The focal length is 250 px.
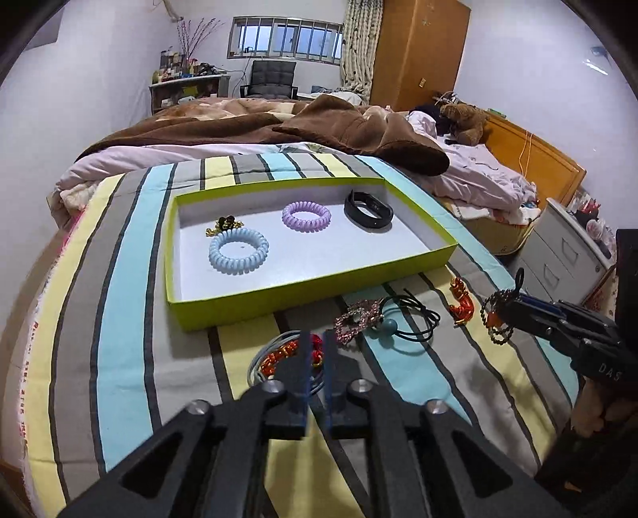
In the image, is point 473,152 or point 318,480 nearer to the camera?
point 318,480

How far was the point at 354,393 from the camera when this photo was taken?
0.07 meters

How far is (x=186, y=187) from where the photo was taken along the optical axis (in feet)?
0.98

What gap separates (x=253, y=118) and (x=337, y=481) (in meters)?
0.88

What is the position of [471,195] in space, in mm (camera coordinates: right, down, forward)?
(548, -279, 703)

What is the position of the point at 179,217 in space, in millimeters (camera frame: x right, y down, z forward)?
(-148, -62, 234)

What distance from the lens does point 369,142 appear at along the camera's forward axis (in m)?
0.62

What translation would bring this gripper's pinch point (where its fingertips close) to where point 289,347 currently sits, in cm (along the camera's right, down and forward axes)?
(-1.6, 1.3, 2.4)

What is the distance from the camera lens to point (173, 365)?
138mm

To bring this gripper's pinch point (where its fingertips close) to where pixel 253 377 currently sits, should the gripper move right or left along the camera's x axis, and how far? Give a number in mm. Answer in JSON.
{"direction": "left", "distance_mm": 39}

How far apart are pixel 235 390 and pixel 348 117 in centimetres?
81.0

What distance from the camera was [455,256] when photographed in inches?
10.87

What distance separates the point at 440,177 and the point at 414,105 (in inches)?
61.23

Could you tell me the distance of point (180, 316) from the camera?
14.3cm

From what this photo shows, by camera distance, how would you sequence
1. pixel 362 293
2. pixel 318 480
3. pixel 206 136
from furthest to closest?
pixel 206 136
pixel 362 293
pixel 318 480

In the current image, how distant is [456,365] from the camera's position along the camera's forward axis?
16.8 cm

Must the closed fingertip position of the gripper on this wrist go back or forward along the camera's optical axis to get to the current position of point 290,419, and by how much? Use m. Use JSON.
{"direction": "back", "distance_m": 0.063}

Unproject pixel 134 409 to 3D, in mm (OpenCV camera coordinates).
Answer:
(-117, 87, 108)

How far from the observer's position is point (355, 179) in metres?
0.31

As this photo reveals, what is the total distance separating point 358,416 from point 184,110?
1.17 m

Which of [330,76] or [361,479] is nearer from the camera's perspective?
[361,479]

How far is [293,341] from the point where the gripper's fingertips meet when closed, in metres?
0.03

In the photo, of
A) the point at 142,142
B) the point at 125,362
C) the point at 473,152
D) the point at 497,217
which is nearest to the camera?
the point at 125,362

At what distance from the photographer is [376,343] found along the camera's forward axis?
0.18 m

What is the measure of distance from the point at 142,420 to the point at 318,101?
937mm

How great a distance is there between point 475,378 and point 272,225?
24.7 cm
